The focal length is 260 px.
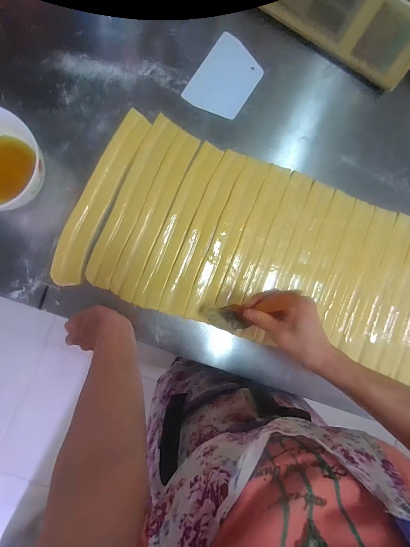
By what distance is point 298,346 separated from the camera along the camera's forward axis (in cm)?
32.4

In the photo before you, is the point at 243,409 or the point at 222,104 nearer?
the point at 243,409

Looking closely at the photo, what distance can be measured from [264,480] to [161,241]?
14.54 inches

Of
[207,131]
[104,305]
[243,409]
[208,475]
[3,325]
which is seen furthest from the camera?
[3,325]

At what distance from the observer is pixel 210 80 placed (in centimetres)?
49.1

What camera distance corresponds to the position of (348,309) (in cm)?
50.5

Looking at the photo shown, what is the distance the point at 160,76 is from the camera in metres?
0.484

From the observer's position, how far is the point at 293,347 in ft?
1.068

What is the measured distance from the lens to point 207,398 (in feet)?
1.445

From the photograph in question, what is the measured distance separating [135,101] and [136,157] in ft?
0.345

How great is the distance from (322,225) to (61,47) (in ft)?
1.881

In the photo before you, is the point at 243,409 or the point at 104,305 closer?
the point at 243,409

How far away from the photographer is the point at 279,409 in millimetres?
371

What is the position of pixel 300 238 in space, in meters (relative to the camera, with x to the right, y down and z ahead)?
(0.180, -0.065, 0.500)

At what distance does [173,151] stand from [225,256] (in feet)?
0.690

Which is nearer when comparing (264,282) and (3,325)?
(264,282)

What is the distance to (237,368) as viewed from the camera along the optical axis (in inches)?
19.10

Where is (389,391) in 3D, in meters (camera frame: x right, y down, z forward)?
(0.213, 0.136, 0.305)

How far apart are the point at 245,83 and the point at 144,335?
0.501 meters

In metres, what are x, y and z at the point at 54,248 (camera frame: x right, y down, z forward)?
(-0.257, -0.043, 0.453)

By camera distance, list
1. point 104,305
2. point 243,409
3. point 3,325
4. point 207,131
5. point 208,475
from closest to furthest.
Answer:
point 208,475
point 243,409
point 104,305
point 207,131
point 3,325

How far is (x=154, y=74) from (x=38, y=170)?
0.275m

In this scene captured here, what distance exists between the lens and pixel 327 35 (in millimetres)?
488
